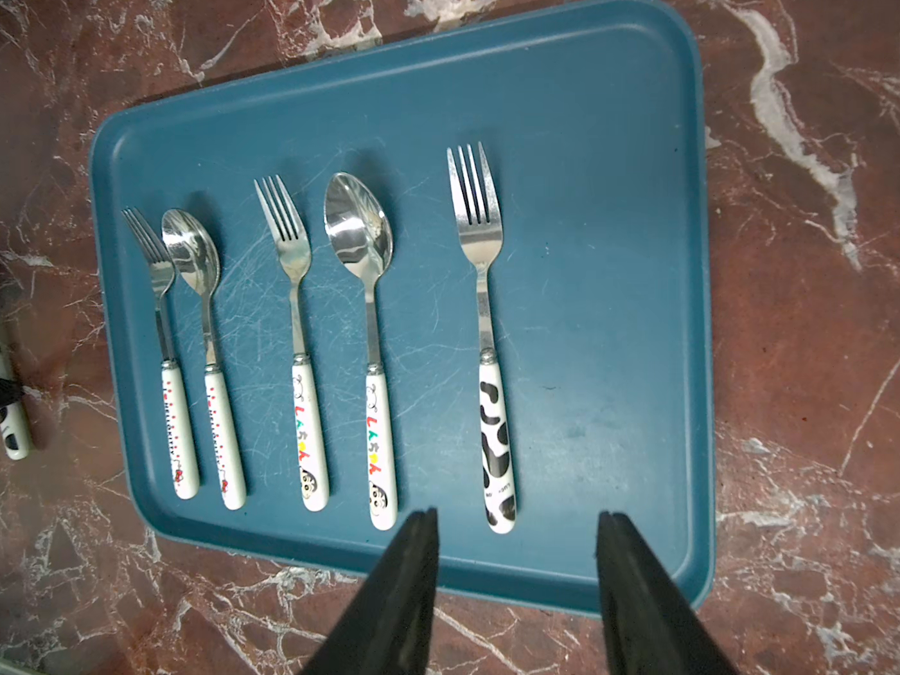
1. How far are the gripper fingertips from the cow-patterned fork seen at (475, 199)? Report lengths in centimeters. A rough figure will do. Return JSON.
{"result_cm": 15}
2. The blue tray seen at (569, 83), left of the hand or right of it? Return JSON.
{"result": "right"}
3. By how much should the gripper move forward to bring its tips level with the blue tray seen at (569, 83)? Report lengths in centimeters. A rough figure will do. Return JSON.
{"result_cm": 16}
